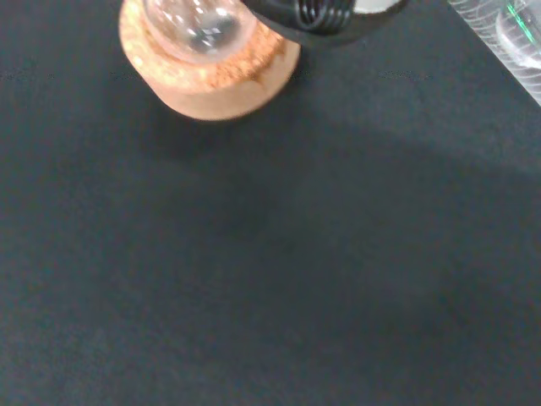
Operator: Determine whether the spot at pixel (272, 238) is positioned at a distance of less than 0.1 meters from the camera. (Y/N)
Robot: N
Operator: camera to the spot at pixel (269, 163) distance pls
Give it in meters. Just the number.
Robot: 0.239
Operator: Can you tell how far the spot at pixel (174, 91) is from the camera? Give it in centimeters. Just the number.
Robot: 22.3
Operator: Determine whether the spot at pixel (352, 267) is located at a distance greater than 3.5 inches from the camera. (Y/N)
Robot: Y
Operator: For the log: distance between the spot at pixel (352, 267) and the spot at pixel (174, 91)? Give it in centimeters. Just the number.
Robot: 10.7
